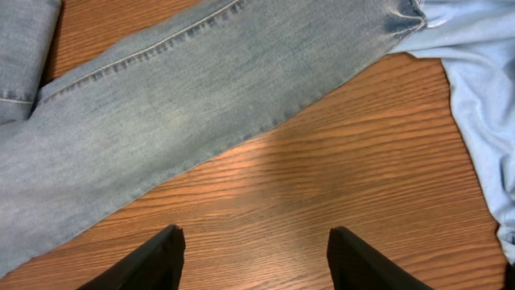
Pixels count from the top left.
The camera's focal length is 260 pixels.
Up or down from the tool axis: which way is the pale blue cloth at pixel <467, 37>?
up
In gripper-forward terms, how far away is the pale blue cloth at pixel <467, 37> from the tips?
197mm
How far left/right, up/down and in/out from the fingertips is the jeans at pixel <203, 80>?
left 59mm, up 14mm, forward 222mm
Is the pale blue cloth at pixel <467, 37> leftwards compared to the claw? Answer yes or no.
no
